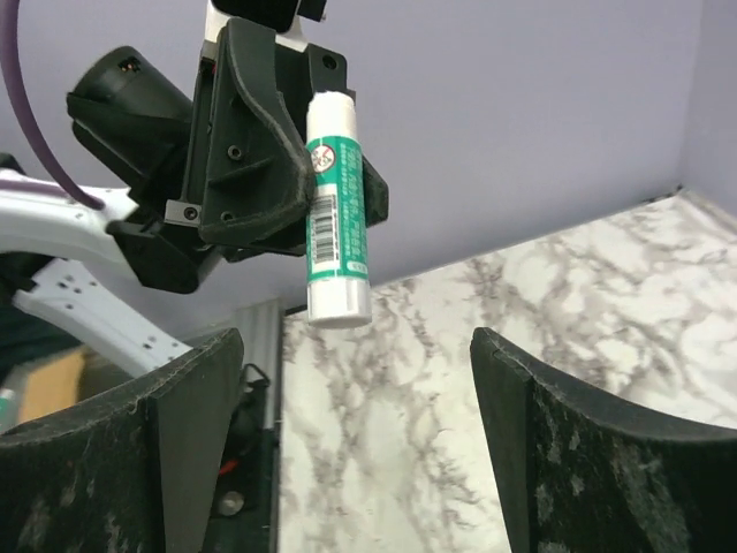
Question: Is the glue stick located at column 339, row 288 at a distance of less than 10 millimeters from the tips of the gripper fingers? True or false?
Answer: False.

